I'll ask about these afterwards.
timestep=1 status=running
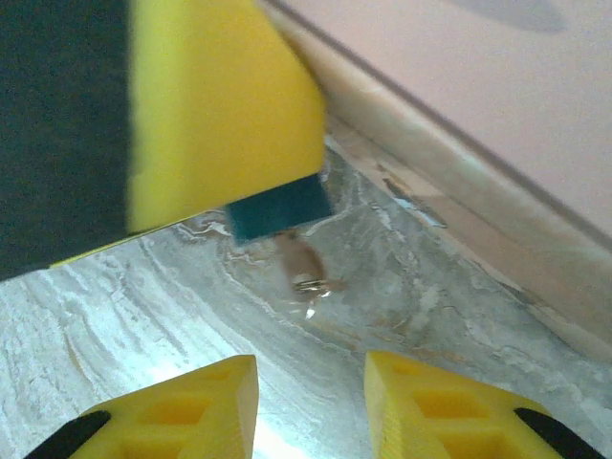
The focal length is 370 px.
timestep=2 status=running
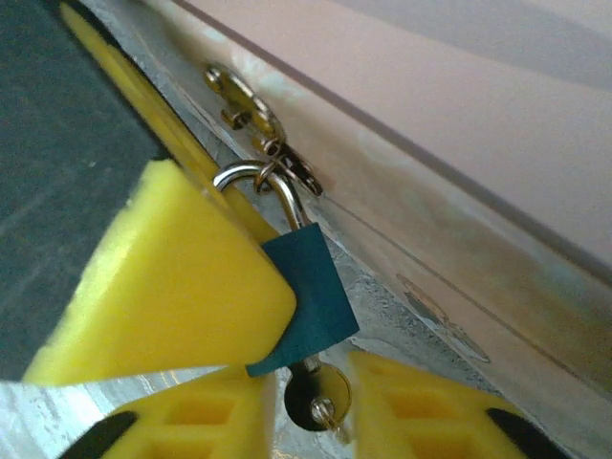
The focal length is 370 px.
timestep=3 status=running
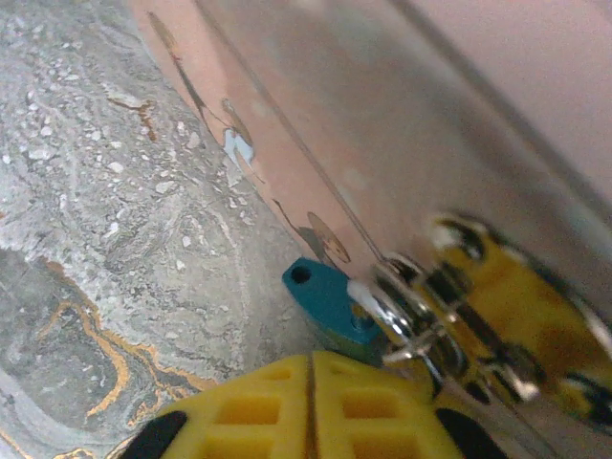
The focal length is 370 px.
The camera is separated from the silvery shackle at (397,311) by 6.4 cm.
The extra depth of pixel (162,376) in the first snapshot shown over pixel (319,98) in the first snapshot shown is 8.6 cm.
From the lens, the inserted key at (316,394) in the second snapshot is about 8.3 cm away.
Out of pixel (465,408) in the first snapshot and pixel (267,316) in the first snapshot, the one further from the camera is pixel (267,316) in the first snapshot.
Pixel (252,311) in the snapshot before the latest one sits 6.4 cm from the camera.
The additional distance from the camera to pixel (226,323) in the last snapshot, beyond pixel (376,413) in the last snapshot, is 2.9 cm.
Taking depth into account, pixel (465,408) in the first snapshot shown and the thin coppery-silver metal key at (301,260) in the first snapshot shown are 8.2 cm apart.
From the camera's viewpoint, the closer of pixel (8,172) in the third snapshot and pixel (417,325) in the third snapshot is pixel (417,325) in the third snapshot.
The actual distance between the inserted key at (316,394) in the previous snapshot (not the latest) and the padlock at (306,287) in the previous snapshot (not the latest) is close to 2.8 cm.
